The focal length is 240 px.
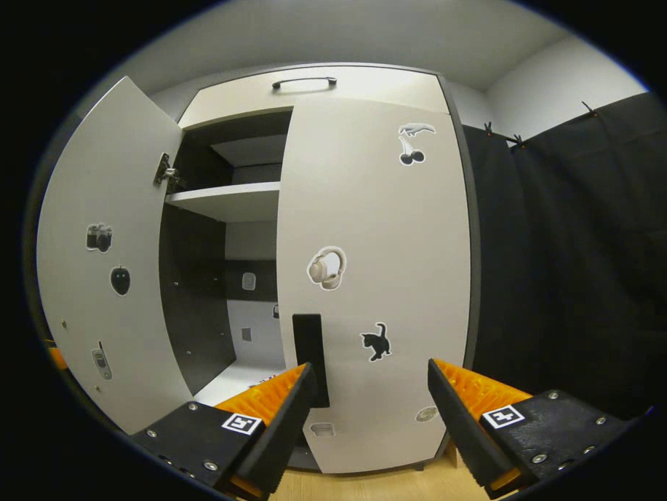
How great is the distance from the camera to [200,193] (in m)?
0.348

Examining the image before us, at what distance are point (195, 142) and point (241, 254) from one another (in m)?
0.361

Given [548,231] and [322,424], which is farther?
[548,231]

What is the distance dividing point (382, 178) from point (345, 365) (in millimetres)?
264

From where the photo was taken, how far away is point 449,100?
0.931 ft

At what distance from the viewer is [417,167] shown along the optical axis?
0.271m

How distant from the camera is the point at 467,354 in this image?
0.832 ft

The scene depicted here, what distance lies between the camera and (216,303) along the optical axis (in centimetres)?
53.8

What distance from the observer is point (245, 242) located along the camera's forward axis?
0.613 metres

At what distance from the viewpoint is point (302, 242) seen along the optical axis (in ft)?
0.864

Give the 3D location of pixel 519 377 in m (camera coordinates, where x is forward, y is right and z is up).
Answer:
(0.623, 0.809, -0.656)

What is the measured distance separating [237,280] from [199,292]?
5.71 inches

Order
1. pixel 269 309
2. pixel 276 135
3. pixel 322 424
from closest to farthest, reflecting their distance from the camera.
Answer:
pixel 322 424 → pixel 276 135 → pixel 269 309

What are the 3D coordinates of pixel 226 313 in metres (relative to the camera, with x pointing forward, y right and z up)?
(0.579, -0.307, -0.194)

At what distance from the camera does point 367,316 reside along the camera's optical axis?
25.6cm

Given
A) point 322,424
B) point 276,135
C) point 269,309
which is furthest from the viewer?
point 269,309

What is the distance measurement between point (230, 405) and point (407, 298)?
0.228m

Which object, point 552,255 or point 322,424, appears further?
point 552,255

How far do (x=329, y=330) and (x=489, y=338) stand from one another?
779 millimetres

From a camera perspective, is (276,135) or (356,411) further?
(276,135)

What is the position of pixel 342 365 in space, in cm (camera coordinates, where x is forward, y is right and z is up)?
(25.0, 0.6, -15.8)

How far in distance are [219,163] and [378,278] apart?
0.539m

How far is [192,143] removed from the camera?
382mm
